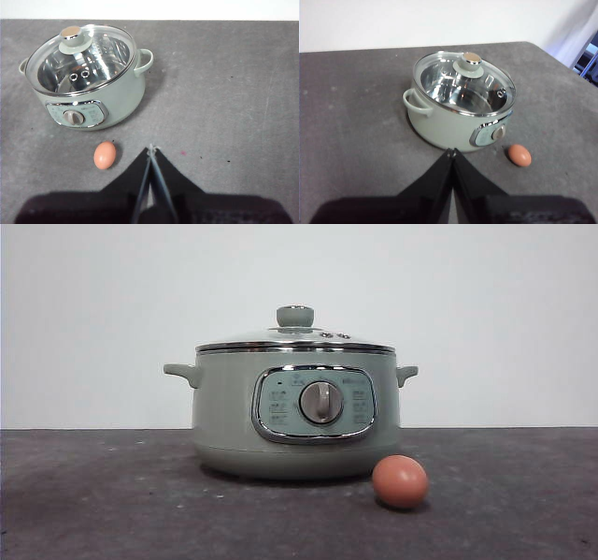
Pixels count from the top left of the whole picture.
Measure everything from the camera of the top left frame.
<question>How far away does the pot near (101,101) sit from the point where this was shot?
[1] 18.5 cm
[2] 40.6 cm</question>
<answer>[2] 40.6 cm</answer>
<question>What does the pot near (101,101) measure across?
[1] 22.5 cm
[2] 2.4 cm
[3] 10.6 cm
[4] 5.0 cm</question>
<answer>[1] 22.5 cm</answer>
